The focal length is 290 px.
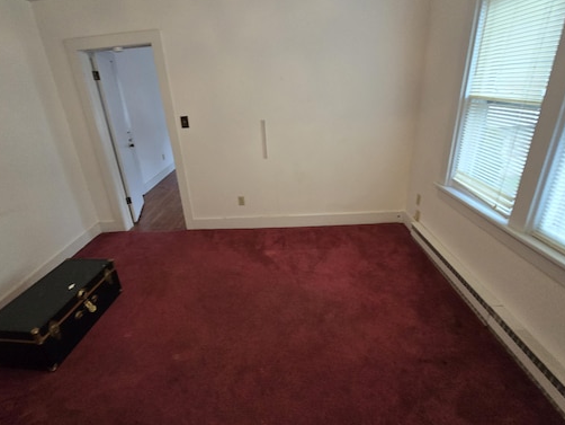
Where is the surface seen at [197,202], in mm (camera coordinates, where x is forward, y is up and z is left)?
(3314, 122, 1014)

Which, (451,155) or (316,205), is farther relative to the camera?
(316,205)

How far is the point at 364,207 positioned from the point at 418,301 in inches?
52.0

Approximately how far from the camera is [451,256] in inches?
94.6

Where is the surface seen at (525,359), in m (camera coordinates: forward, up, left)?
(1.68, -0.80, -1.31)

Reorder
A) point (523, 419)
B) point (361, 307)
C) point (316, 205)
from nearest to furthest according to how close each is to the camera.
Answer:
point (523, 419) → point (361, 307) → point (316, 205)

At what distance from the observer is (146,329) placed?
200 centimetres

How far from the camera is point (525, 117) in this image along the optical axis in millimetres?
1712

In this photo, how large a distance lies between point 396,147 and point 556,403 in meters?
2.22

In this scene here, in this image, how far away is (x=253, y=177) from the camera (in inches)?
126

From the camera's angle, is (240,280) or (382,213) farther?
(382,213)

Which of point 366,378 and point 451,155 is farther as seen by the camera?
point 451,155

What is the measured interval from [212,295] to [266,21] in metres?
2.49

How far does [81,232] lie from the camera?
3.10 m

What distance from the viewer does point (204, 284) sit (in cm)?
247

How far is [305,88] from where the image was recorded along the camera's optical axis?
2.83 m

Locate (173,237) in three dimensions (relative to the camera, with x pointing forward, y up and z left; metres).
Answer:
(3.27, -0.29, 1.28)

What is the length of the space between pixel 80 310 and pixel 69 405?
23.2 inches

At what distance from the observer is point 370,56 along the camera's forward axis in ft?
8.95

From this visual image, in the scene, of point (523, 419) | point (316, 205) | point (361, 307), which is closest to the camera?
point (523, 419)

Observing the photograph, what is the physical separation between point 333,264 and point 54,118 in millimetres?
3144

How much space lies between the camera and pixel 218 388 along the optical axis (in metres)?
1.60

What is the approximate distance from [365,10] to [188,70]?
1.72 m
